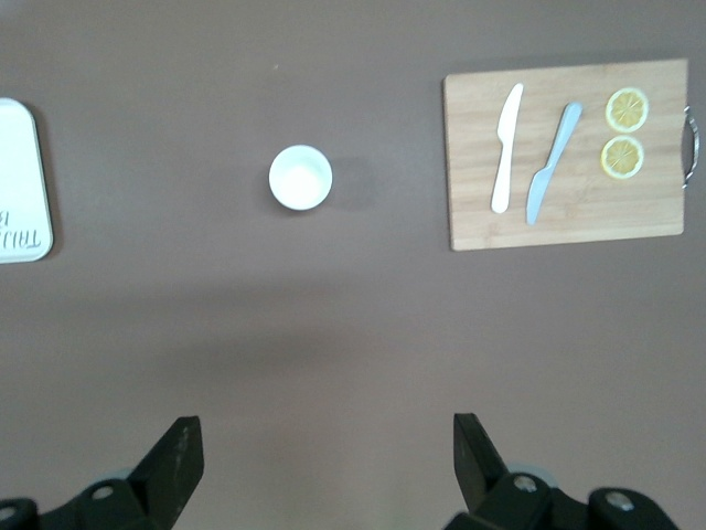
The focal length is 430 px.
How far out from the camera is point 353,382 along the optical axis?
2.083 feet

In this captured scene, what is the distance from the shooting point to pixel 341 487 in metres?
0.654

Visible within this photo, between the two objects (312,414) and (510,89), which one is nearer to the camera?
(510,89)

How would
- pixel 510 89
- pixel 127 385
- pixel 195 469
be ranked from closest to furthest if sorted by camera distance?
pixel 195 469 < pixel 510 89 < pixel 127 385

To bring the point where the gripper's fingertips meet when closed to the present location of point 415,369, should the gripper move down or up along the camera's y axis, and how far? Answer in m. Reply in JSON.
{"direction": "down", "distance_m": 0.092}

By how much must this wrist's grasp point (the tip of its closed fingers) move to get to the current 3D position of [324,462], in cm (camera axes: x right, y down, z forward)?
(-3.6, 23.8, 48.5)

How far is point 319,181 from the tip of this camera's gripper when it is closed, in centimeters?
40.8

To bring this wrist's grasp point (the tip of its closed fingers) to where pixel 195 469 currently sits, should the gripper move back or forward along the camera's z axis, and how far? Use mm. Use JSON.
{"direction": "back", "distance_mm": 21}

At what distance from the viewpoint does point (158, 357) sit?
2.055ft

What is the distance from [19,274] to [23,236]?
5.6 centimetres

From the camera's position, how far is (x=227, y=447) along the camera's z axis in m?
0.644

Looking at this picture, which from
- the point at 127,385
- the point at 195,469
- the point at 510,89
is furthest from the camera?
the point at 127,385

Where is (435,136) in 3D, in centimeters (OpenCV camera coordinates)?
(11.1, -18.2, 59.5)

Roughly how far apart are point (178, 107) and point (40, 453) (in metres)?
0.556

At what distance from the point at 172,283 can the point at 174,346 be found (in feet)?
0.307

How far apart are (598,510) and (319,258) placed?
0.535 meters

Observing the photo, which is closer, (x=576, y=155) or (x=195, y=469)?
(x=195, y=469)

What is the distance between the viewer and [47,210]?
1.959 feet

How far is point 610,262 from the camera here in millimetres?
618

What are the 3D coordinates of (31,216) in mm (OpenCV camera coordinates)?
(-459, -70, 598)

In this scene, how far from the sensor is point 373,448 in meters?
0.647

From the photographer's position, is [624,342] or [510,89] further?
[624,342]

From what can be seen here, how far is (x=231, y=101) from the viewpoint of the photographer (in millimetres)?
587

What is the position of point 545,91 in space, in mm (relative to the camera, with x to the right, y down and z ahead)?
(260, -240, 580)

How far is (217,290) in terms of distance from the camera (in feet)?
2.023

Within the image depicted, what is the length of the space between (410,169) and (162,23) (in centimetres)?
39.2

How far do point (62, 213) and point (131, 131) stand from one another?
6.07 inches
